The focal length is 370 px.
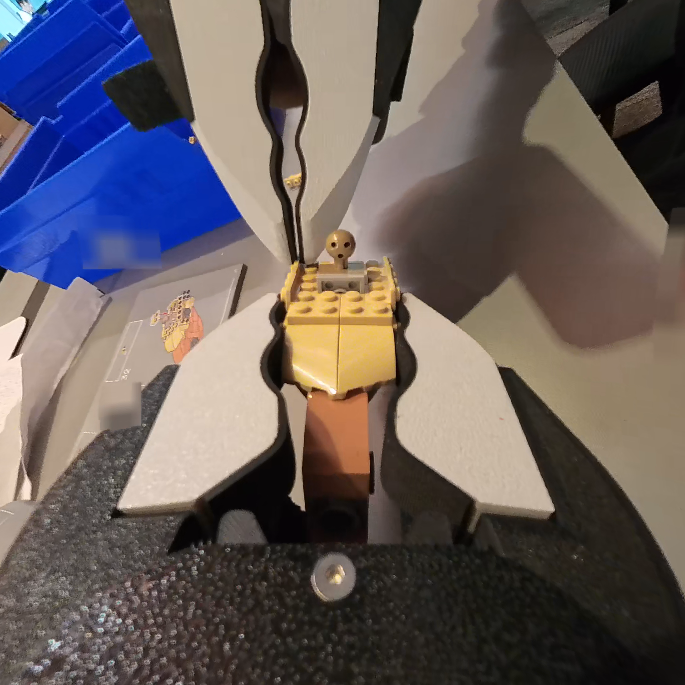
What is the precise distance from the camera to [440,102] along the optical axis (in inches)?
9.98

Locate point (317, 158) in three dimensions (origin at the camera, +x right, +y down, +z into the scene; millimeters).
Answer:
(-8, -61, 118)

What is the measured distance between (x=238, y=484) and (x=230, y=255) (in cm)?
26.0

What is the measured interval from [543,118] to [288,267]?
0.178m

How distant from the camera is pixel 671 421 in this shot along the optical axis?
12.7 centimetres

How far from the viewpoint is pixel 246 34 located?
0.345 feet

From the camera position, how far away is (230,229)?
0.312 metres

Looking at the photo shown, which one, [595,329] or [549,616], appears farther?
[595,329]

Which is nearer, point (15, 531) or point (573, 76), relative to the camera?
point (15, 531)

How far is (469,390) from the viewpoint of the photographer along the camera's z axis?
0.085 meters

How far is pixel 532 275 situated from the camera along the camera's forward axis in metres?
0.170

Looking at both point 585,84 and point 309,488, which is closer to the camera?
point 309,488

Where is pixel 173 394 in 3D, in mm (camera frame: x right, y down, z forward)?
(-38, 12, 83)

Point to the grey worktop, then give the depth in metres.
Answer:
(588,156), 0.182 metres

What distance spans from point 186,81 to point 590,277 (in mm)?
171

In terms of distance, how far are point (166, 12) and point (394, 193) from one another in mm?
159

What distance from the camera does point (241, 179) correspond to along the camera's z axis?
12.1 cm

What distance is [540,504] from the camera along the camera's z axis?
6.3 cm
